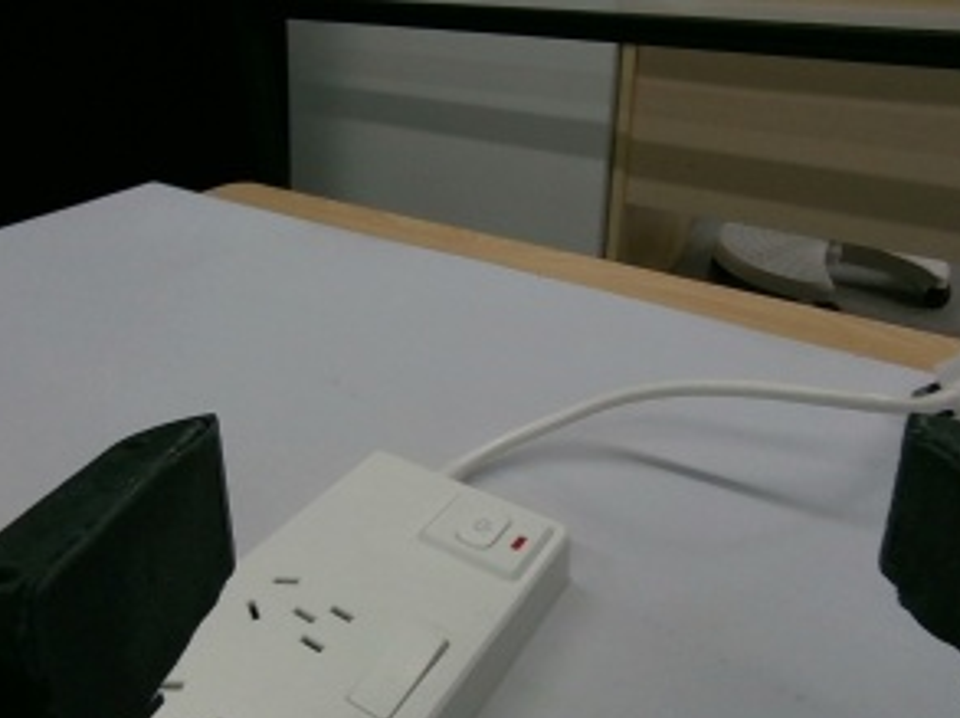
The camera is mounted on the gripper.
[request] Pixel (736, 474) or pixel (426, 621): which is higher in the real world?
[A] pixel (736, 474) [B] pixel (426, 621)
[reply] B
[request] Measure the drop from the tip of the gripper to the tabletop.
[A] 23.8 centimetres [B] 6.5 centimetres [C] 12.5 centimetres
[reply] C
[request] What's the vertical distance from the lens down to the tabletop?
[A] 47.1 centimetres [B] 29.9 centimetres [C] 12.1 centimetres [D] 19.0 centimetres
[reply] D
